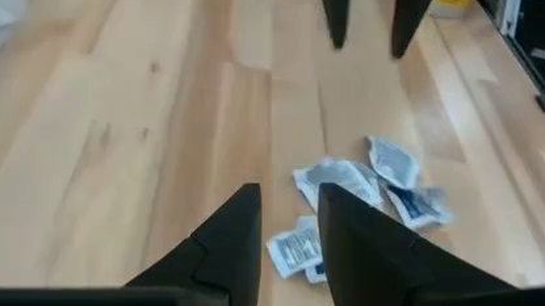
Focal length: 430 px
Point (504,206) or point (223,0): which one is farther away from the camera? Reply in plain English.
The more distant is point (223,0).

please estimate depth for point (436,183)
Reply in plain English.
I'd say 34.9 centimeters.

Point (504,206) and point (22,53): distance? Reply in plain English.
They're about 40.5 centimeters apart.

